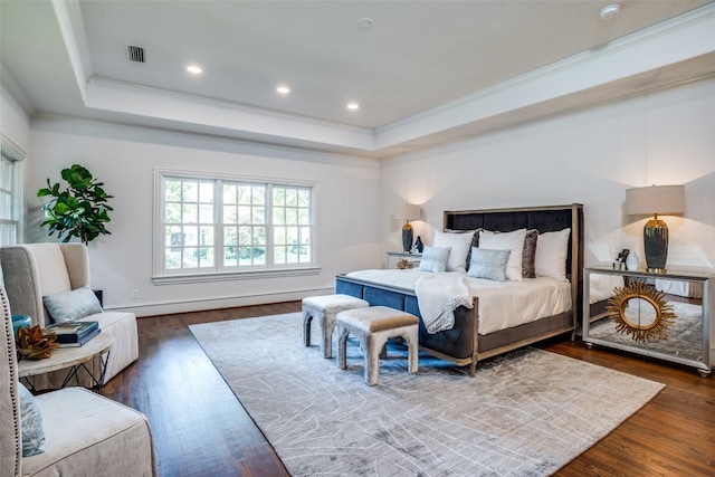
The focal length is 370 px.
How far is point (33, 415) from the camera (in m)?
1.22
